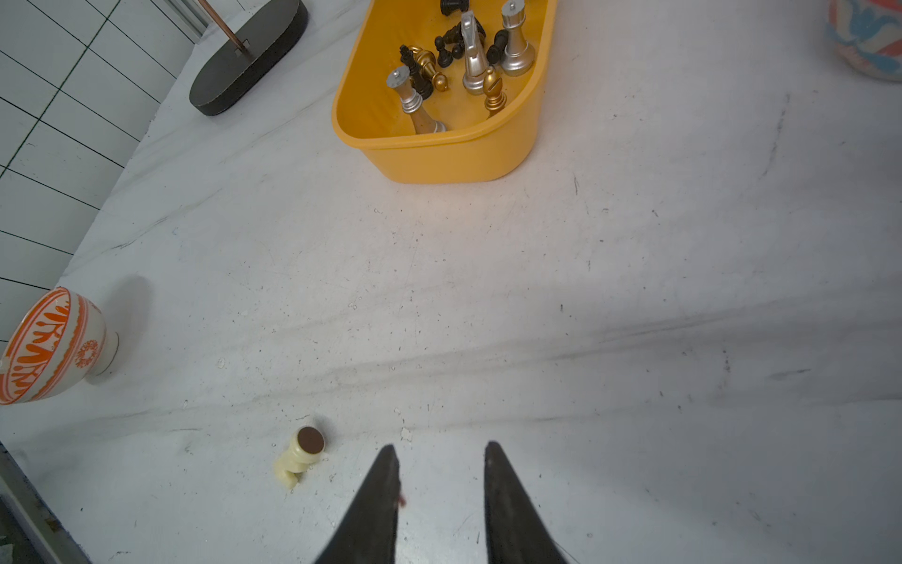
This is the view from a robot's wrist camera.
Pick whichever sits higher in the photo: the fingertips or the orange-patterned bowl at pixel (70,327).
the orange-patterned bowl at pixel (70,327)

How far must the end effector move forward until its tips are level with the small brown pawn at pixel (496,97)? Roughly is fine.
20cm

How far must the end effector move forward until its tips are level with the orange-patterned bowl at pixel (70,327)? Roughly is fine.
19cm

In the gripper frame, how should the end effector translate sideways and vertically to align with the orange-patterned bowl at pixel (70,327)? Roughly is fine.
36cm to the left, 9cm down

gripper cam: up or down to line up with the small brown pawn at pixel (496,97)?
up

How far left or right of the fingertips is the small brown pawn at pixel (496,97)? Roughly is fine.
4cm to the right

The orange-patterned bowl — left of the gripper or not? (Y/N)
Y

